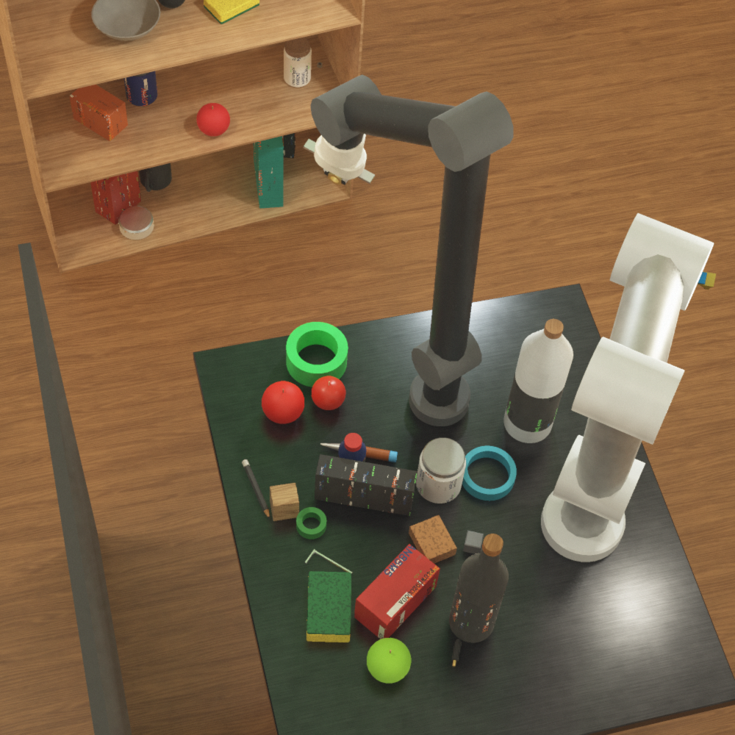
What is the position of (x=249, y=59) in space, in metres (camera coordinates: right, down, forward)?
(-0.286, -0.746, 3.648)

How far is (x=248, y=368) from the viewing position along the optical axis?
9.046ft

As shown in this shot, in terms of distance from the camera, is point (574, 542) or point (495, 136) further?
point (574, 542)

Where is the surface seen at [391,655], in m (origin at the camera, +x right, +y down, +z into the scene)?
(0.038, 0.460, 2.403)

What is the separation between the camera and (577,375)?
278.5 cm

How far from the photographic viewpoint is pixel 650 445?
3487mm

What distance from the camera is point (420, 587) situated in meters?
2.459

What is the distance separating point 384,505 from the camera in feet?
8.510

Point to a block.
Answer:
[473,542]

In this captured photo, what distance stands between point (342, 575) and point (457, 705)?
11.17 inches

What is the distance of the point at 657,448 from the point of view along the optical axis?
348.3 centimetres

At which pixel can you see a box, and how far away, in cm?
(433, 539), 255.9 cm

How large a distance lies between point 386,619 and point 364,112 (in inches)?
31.77

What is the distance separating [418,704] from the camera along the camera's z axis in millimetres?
2431

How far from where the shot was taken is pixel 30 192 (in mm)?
3793

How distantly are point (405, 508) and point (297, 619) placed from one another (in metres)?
0.269

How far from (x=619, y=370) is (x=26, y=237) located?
6.956ft

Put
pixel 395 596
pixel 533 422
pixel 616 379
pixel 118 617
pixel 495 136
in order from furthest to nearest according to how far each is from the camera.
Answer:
pixel 118 617 > pixel 533 422 > pixel 395 596 > pixel 495 136 > pixel 616 379

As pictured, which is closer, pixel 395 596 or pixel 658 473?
pixel 395 596
